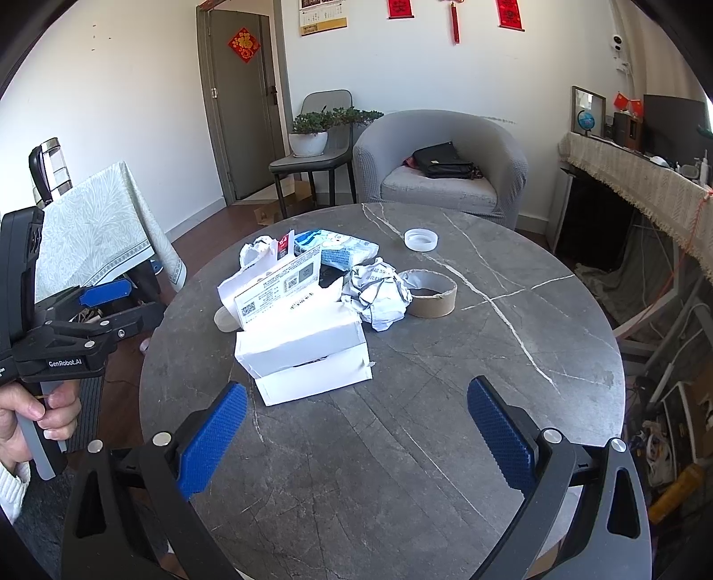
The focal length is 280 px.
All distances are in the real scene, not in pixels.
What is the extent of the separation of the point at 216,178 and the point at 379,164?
1.746 m

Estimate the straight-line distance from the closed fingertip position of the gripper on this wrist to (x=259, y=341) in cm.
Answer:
5.9

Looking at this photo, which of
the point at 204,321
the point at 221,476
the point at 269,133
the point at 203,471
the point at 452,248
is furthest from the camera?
the point at 269,133

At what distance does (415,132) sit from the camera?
1.216 metres

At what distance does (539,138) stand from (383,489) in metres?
1.717

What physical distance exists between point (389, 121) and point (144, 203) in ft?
3.719

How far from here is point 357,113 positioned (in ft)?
3.986

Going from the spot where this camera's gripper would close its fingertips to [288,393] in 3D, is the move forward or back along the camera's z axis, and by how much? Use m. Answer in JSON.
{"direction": "forward", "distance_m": 0.038}

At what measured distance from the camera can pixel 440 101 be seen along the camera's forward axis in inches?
46.18

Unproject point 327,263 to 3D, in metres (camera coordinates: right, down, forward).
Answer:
(-0.027, -0.036, 0.264)

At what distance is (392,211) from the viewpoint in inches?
15.88

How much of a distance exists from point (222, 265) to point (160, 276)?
57.92 inches

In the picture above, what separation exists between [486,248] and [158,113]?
7.523 ft

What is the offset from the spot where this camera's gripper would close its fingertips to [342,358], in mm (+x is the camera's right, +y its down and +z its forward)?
(-9, -1, 35)

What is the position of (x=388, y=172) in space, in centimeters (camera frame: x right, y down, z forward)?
(14.6, -57.1, 112.1)

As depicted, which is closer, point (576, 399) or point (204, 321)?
point (576, 399)

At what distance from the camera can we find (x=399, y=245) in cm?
32.1

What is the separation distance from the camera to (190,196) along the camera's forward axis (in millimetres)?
1835

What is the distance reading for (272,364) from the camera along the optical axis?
0.151 metres

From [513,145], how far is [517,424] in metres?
1.170

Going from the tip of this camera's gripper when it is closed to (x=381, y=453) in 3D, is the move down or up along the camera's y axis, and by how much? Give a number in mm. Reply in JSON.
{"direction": "down", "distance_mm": 52}

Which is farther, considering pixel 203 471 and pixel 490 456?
pixel 490 456

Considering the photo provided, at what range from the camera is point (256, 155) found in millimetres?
2276

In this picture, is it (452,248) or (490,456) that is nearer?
(490,456)

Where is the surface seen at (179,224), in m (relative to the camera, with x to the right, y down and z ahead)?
(-1.411, -0.613, 1.804)

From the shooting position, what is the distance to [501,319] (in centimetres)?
21.4

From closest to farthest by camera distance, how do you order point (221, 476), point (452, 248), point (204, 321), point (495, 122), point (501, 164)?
point (221, 476), point (204, 321), point (452, 248), point (501, 164), point (495, 122)
